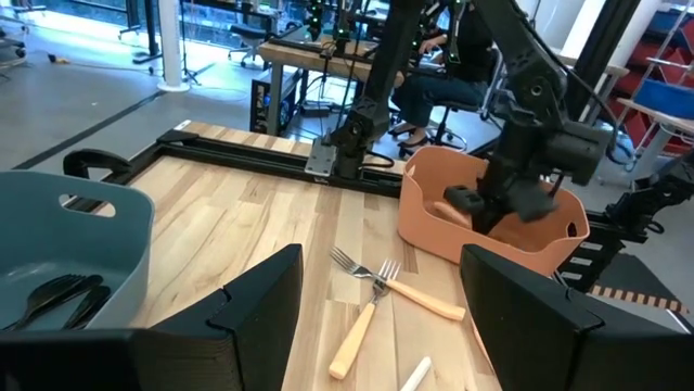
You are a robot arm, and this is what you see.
Q: which is nearer, the spot at pixel [319, 206] or the spot at pixel [245, 53]
A: spot at pixel [319, 206]
Q: distance camera the spot at pixel [229, 55]
Report lengths in centimetres.
A: 433
Q: quick q: the spot at pixel [23, 92] under 570 centimeters from the cam? Write 1 for yes and 0 for no.
A: 1
